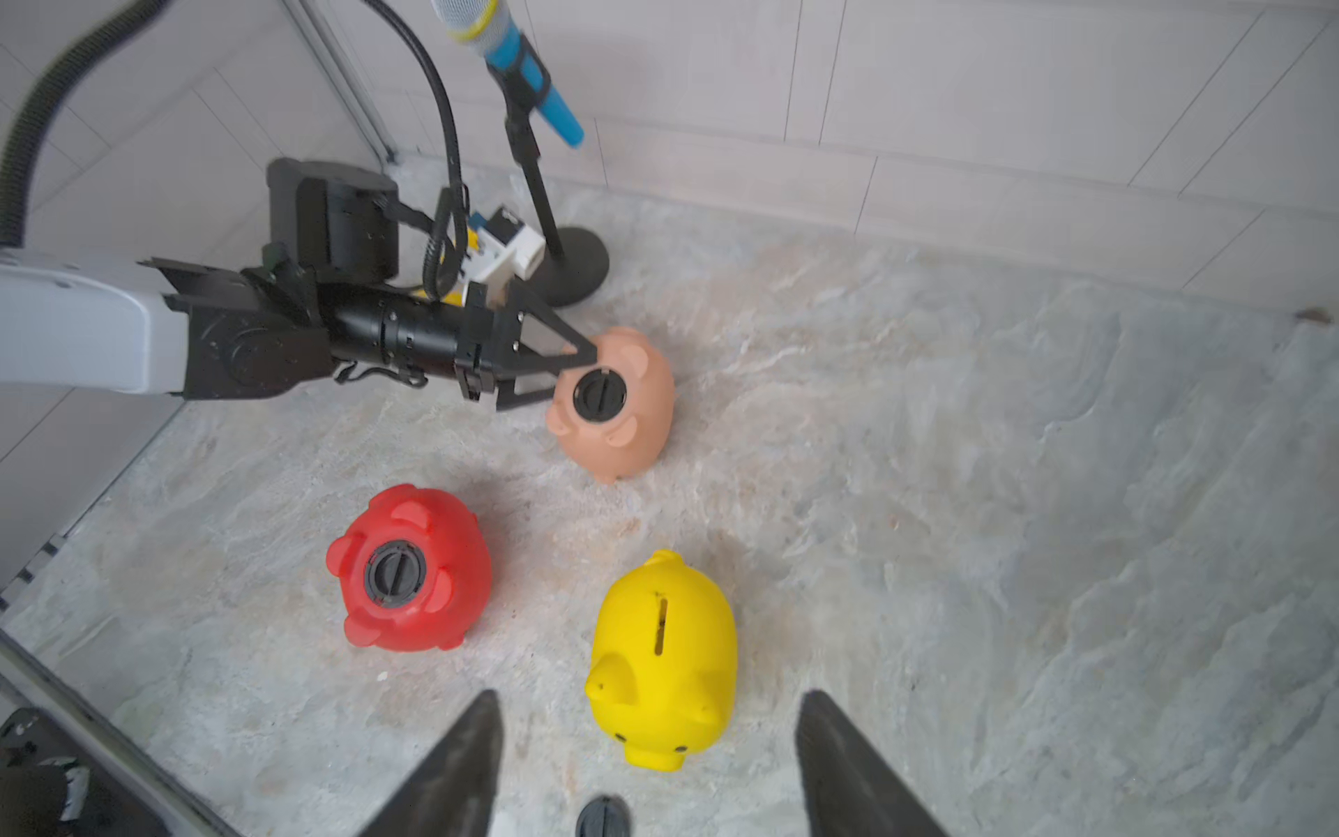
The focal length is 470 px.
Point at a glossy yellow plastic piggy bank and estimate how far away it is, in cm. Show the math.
Position in the image: (667, 646)
Edge pixels: (593, 647), (735, 673)
Size in the image = √((735 - 593)² + (673 - 647)²) = 144 px
Real size ≈ 9.1 cm
Depth = focal length · real size / size in the image = 470 · 9.1 / 144 = 29.7 cm
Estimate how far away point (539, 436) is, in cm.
47.7
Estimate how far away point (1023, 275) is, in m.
0.489
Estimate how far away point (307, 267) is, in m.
0.303
